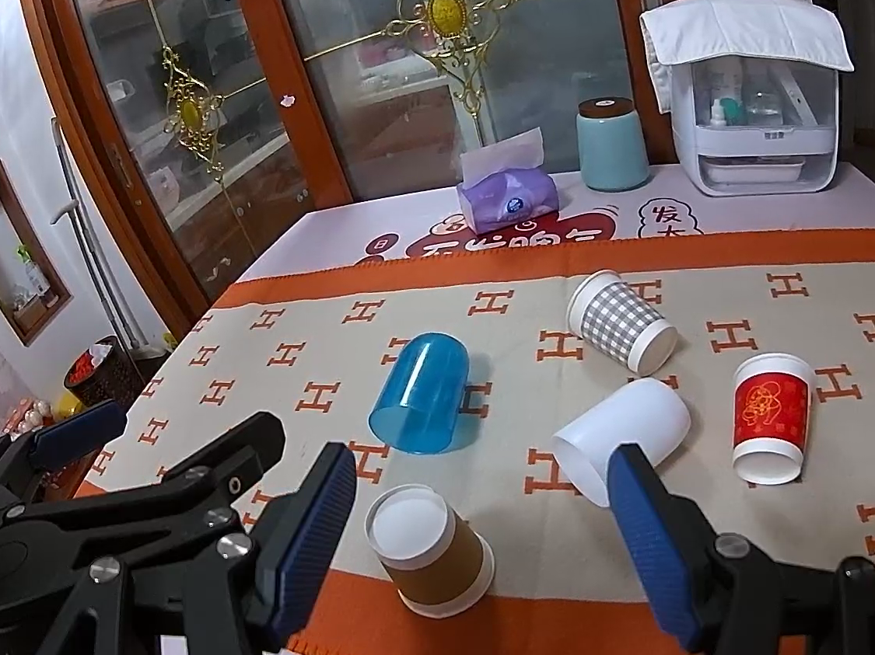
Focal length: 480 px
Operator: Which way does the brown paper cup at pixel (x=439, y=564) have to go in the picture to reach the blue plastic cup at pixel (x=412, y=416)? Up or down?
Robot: up
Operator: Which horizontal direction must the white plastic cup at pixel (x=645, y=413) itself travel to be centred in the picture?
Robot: left
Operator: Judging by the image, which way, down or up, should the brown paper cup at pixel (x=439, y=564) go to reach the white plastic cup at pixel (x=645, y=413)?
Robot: up
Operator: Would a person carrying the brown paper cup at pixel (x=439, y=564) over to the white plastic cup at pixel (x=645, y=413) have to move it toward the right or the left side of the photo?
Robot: right
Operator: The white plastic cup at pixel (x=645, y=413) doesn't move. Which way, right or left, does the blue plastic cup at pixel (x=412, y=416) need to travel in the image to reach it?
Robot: right
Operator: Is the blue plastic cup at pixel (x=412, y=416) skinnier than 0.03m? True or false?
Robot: false
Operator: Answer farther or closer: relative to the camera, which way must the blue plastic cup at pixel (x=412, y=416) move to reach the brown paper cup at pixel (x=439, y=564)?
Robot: closer
